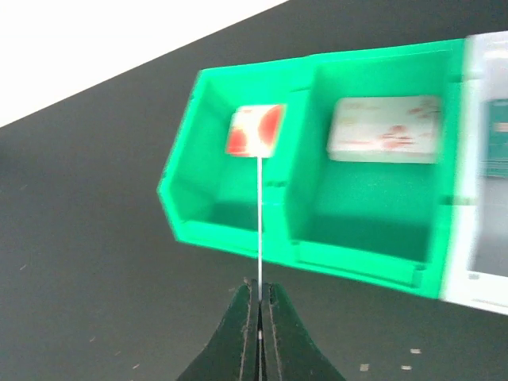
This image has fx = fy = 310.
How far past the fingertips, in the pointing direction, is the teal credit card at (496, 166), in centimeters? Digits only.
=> 15.6
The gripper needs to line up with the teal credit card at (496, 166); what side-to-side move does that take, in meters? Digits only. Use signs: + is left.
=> -0.186
